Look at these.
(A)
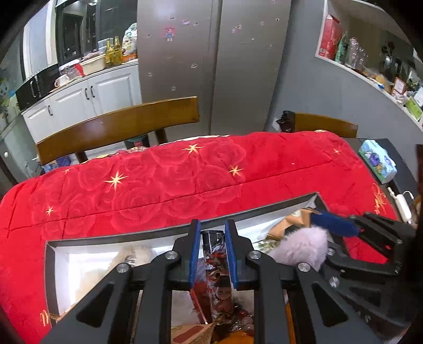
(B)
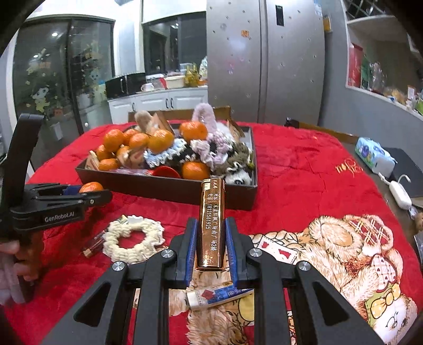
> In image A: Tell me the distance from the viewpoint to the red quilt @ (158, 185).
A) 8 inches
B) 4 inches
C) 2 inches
A
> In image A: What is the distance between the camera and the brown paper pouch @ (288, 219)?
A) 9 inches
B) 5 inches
B
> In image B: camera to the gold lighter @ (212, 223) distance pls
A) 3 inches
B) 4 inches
B
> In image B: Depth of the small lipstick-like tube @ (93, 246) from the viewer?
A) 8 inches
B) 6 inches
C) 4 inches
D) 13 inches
B
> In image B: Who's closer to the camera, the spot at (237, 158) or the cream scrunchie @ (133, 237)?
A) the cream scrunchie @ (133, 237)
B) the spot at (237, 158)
A
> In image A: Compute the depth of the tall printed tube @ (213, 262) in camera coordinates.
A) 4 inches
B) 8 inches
A
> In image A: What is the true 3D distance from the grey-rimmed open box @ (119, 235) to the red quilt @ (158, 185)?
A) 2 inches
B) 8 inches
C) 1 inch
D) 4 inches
D
